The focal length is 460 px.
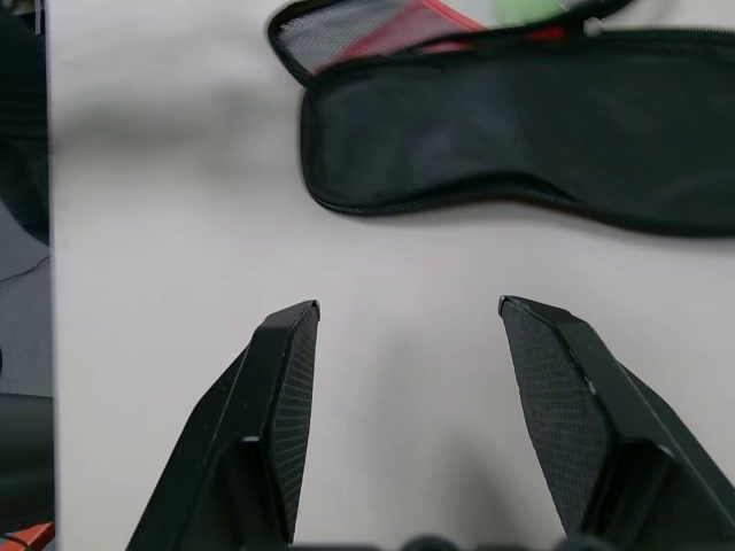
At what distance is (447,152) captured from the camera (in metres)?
0.22

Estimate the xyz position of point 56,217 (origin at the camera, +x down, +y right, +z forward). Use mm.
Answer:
(-31, -163, 240)

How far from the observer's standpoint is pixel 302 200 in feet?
0.75

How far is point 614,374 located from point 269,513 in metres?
0.06

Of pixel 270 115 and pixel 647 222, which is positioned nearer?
pixel 647 222

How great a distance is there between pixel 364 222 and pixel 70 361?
0.14 meters

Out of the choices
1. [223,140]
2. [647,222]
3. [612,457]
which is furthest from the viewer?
[223,140]

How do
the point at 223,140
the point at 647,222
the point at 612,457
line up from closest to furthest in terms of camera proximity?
the point at 612,457 → the point at 647,222 → the point at 223,140

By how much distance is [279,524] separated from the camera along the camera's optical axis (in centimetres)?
6.7

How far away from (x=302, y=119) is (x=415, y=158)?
71 millimetres

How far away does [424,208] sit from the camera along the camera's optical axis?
0.690 ft

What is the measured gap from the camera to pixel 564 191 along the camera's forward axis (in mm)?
199

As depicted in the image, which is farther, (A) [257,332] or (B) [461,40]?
(B) [461,40]

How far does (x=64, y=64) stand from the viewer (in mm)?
326

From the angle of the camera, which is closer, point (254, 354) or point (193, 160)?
point (254, 354)

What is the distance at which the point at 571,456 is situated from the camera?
70 mm

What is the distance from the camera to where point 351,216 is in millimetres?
216

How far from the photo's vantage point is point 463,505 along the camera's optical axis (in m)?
0.12

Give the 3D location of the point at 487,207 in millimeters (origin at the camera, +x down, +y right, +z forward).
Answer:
(-31, 58, 207)

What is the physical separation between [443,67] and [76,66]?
264mm

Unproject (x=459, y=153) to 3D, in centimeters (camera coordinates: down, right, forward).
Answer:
(-6.0, 4.8, 22.1)

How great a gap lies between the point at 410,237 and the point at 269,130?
118 mm
